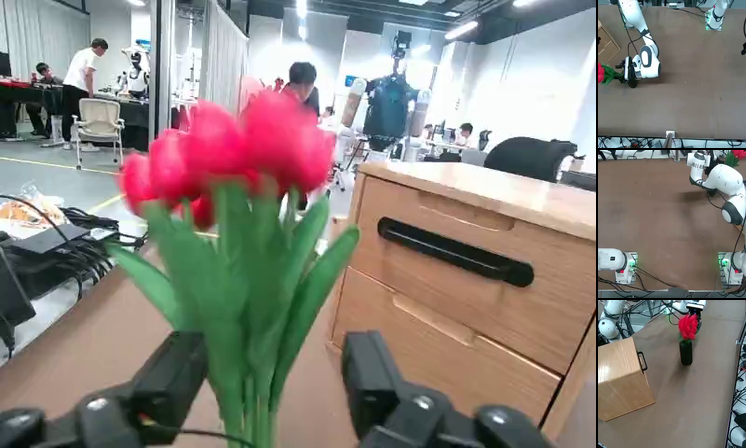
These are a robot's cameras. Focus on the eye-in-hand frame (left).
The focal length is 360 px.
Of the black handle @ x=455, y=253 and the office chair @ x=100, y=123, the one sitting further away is the office chair.
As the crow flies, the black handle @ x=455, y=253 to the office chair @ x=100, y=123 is 5.26 meters.
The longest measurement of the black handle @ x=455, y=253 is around 0.20 meters.
